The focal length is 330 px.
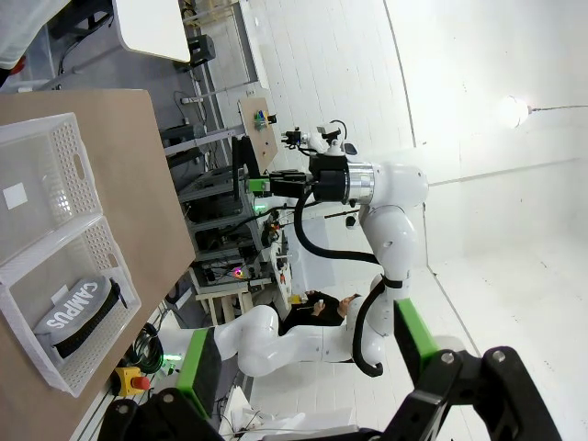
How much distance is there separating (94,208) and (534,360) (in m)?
3.47

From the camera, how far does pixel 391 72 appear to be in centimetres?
355.8

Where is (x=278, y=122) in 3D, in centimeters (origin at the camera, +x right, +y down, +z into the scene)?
(-20.2, -125.7, 393.3)

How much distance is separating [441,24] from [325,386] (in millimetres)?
4246

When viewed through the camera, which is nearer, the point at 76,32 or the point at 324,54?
the point at 76,32

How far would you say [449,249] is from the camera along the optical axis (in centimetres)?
432.2

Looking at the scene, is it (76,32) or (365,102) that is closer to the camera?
(76,32)

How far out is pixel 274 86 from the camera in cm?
376.3

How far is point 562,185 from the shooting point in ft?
12.37

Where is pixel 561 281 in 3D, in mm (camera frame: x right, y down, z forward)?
(3263, 680, 3124)

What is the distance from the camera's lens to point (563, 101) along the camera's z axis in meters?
3.31

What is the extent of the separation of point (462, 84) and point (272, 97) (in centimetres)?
236.2

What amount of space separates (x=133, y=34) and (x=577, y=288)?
4600 millimetres

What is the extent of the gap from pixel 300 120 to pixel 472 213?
259.6 cm

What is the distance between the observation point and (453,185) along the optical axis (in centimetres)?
399.4

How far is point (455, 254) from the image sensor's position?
4351 millimetres

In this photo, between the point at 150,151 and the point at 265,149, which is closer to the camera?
the point at 150,151

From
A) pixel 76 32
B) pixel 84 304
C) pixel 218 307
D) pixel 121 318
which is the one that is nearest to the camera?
pixel 84 304

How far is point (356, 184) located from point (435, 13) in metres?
3.91

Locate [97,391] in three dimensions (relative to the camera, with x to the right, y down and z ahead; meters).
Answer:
(-0.392, 0.329, 0.523)

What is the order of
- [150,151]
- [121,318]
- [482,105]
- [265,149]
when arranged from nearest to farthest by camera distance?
[121,318] → [150,151] → [265,149] → [482,105]

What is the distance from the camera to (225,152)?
160.08 inches

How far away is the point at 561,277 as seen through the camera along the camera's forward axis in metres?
3.20
